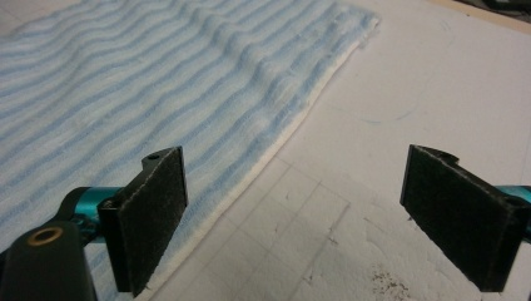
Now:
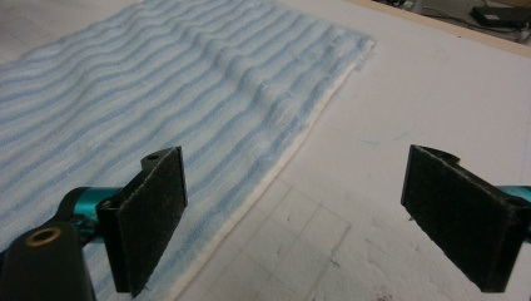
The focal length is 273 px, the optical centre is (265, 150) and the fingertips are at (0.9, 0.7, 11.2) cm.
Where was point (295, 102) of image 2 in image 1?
[296, 80]
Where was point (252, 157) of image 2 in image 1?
[251, 135]
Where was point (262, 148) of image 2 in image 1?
[261, 126]
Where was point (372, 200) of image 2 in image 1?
[372, 179]
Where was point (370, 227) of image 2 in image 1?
[369, 206]
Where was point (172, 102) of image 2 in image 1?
[169, 79]
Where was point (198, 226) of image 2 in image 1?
[195, 203]
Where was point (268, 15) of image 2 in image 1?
out of view
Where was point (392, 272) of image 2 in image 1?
[390, 251]
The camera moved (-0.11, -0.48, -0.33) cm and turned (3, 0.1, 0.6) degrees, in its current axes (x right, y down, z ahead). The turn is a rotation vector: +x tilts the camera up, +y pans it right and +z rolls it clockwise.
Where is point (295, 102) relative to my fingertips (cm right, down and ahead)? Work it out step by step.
Match in image 1: (296, 80)
Lens distortion: small
Without the rotation = (296, 80) rotated by (-3, -0.1, -0.6) degrees = (294, 95)
Shift in y = 95 − 102 = -7 px, too small to triangulate
Depth by eye ≈ 21.4 cm
Right of the camera = (x − centre x) × depth ÷ focal length = (295 − 265) × 21.4 ÷ 273 = 2.4 cm
Down from the camera = (y − centre y) × depth ÷ focal length = (102 − 150) × 21.4 ÷ 273 = -3.8 cm
Offset = (right, down, depth) − fingertips = (2.4, -3.8, 21.4) − (0.9, 0.7, 11.2) = (1.5, -4.5, 10.2) cm
Is that point where the fingertips would close? no
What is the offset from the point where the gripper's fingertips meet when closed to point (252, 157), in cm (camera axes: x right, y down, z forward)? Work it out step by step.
Match in image 1: (251, 135)
Lens distortion: small
Without the rotation = (251, 135) rotated by (-3, -0.1, -0.6) degrees = (250, 149)
Shift in y = 149 − 157 = -8 px, too small to triangulate
Depth by eye ≈ 17.9 cm
Right of the camera = (x − centre x) × depth ÷ focal length = (252 − 265) × 17.9 ÷ 273 = -0.9 cm
Down from the camera = (y − centre y) × depth ÷ focal length = (157 − 150) × 17.9 ÷ 273 = 0.5 cm
Offset = (right, down, depth) − fingertips = (-0.9, 0.5, 17.9) − (0.9, 0.7, 11.2) = (-1.8, -0.2, 6.7) cm
Is that point where the fingertips would close? no
